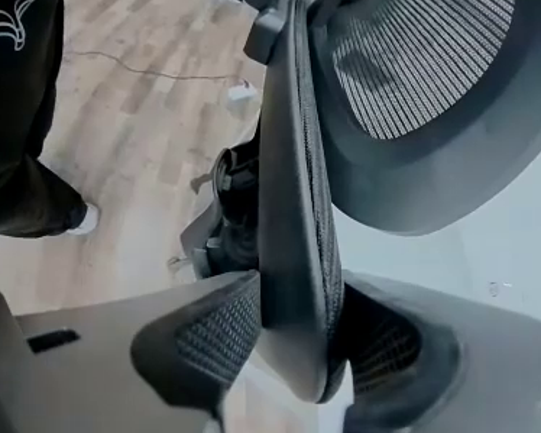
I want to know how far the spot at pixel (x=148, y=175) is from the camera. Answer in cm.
93.7

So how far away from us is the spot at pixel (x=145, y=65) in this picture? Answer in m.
0.985

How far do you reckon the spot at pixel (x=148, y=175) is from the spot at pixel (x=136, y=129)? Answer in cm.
24.5

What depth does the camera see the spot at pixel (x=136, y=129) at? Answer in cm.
93.3

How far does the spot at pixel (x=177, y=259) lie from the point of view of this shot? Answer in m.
0.944

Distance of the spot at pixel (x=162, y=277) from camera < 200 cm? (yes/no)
yes

